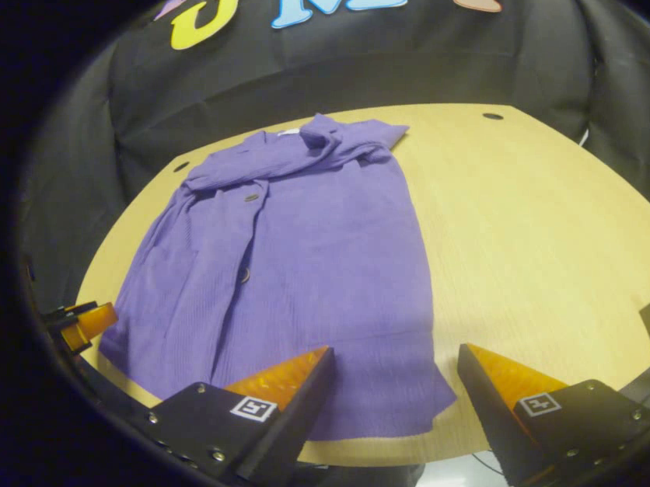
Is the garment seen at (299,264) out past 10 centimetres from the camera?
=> Yes.
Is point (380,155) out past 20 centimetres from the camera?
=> Yes.
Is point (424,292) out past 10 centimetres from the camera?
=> Yes.
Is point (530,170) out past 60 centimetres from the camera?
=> No.
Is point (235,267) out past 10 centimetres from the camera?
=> Yes.
